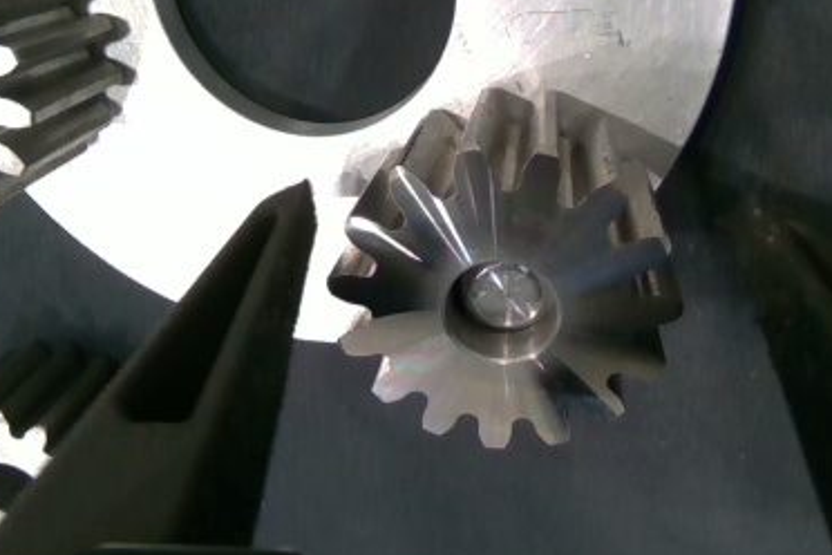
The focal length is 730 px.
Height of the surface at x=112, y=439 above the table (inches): 2.9
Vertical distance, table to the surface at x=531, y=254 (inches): 1.6
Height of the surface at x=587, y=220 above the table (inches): 1.5
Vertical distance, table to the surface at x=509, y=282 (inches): 1.4
